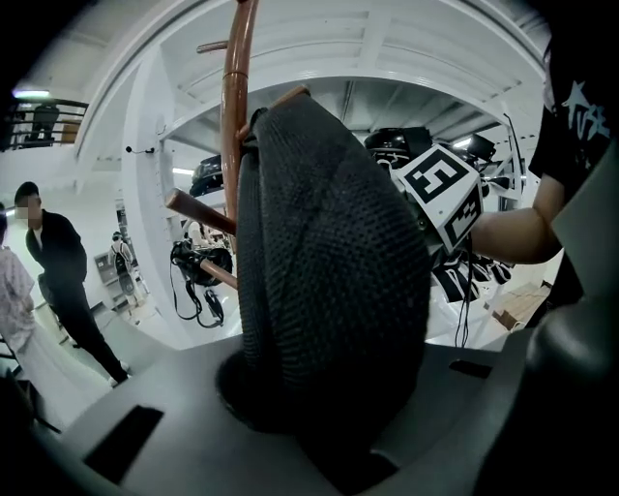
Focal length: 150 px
### How far does the surface at (208, 142) lie from the point of view of this shot?
[a] 50.4 cm
[b] 160.2 cm
[c] 108.9 cm
[d] 74.1 cm
d

### Range to the surface at (407, 130)?
[a] 36.0 cm
[b] 54.4 cm
a

### please estimate depth for the surface at (205, 181)
[a] 34.9 cm
[b] 81.3 cm
[c] 53.3 cm
[d] 124.0 cm
c

### does the surface at (197, 143) sit closer to the lens than the surface at (368, 148) does
[a] No
[b] Yes
a

### What's the depth to the surface at (436, 316)?
[a] 74.1 cm
[b] 336.7 cm
[c] 34.8 cm
[d] 158.0 cm
a

### Distance of the surface at (174, 259) from the lens?
[a] 36.6 cm
[b] 90.6 cm
[c] 23.2 cm
[d] 57.6 cm
d

### Give an estimate of the distance between the surface at (174, 259) and the surface at (197, 143).
[a] 75.5 cm
[b] 45.2 cm
a

